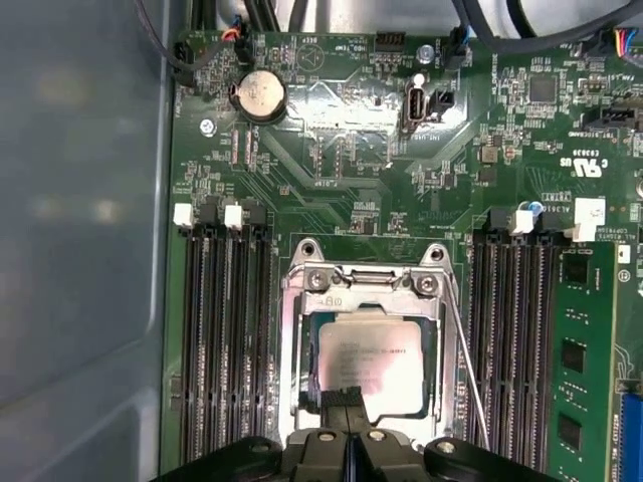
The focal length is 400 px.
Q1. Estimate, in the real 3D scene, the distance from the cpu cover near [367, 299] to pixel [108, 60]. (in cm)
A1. My estimate is 12.8 cm.

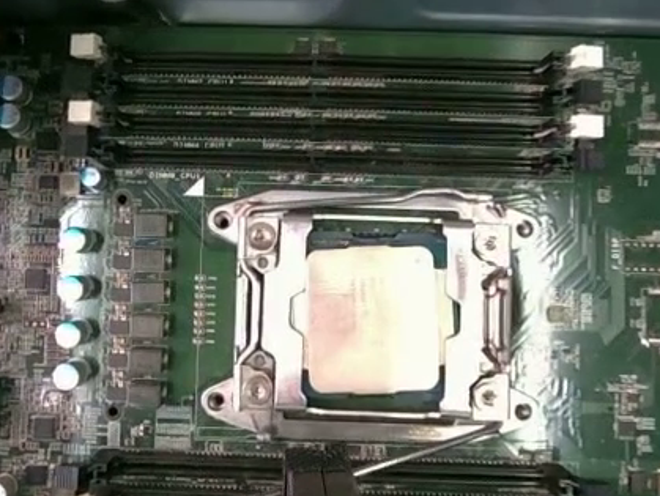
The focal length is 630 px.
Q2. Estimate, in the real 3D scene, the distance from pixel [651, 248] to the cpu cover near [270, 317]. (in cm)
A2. My estimate is 12.1 cm.

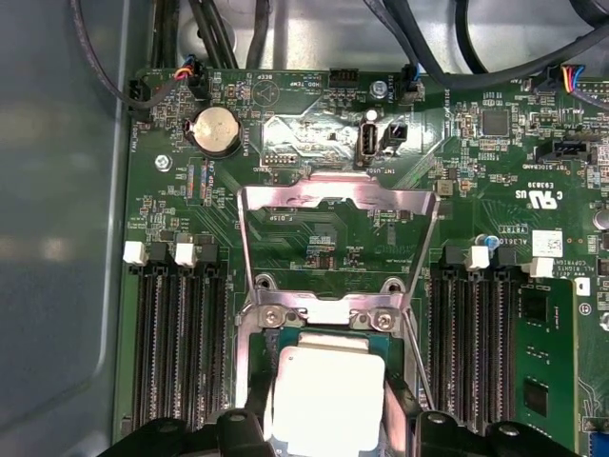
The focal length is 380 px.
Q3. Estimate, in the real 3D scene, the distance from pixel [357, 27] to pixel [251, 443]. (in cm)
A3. My estimate is 18.3 cm.

